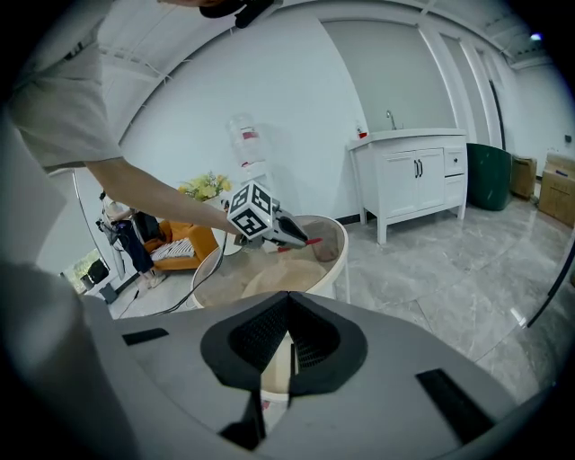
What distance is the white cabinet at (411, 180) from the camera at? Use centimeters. That's 73.1 cm.
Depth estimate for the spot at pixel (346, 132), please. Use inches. 42.1 in.
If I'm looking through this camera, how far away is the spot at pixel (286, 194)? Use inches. I'd say 54.9 in.
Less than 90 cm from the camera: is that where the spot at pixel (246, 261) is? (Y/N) Y
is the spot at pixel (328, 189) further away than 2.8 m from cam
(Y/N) N
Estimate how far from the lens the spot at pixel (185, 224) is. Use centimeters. The camera is 152.2 cm from the spot at pixel (185, 224).
